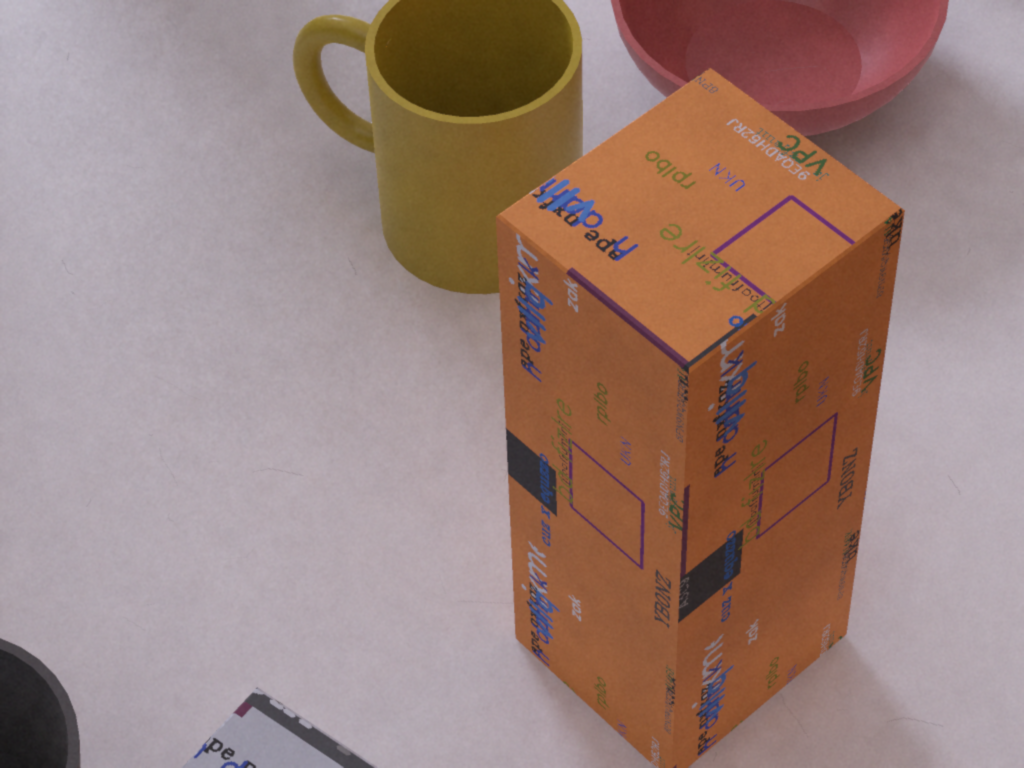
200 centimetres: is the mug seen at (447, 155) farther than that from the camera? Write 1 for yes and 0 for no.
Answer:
0
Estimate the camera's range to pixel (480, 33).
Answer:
91.5 centimetres.
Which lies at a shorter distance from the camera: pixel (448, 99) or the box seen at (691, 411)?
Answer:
The box seen at (691, 411).
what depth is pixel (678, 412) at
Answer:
65.6 centimetres.
